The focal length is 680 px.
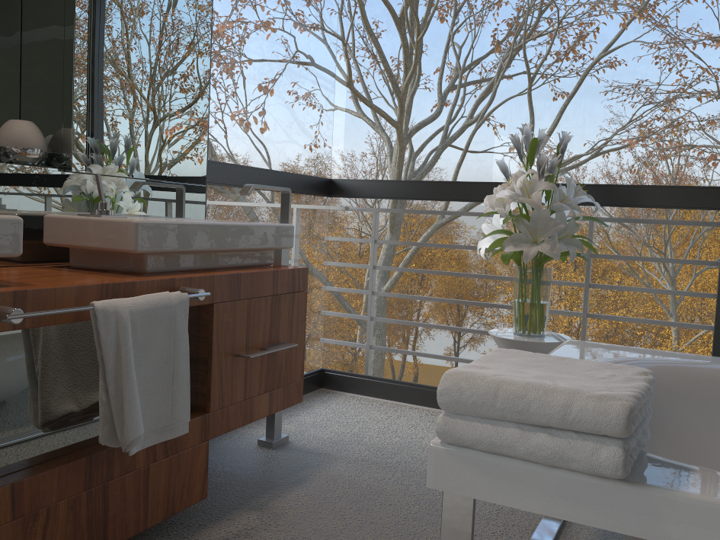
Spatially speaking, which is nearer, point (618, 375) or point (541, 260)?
point (618, 375)

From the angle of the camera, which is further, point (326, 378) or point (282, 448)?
point (326, 378)

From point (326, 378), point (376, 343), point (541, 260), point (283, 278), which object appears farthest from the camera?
point (376, 343)

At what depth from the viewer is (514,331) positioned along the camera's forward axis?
101 inches

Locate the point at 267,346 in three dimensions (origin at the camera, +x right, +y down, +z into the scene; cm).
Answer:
(-30, 25, 219)

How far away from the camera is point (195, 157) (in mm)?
2494

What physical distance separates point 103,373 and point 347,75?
17.8 metres

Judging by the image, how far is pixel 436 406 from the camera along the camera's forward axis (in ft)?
10.6

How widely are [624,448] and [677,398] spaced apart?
1.09 meters

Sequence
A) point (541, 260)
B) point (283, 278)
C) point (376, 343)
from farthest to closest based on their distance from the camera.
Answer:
point (376, 343) > point (541, 260) > point (283, 278)

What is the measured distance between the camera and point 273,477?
229cm

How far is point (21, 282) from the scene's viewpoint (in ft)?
4.91

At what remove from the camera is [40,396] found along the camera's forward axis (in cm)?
150

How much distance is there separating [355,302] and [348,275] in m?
11.6

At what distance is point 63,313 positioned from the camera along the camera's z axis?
58.2 inches

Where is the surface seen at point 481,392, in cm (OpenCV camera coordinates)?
(20, 20, 111)

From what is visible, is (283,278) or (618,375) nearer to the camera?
(618,375)

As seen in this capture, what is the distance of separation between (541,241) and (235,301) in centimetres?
115

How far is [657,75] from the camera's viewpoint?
448 centimetres

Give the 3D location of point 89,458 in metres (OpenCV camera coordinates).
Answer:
(-0.63, 0.44, 1.57)

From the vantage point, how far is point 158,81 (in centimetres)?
228

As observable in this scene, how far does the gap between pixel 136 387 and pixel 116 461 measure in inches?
9.6

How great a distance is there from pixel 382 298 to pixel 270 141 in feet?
39.0
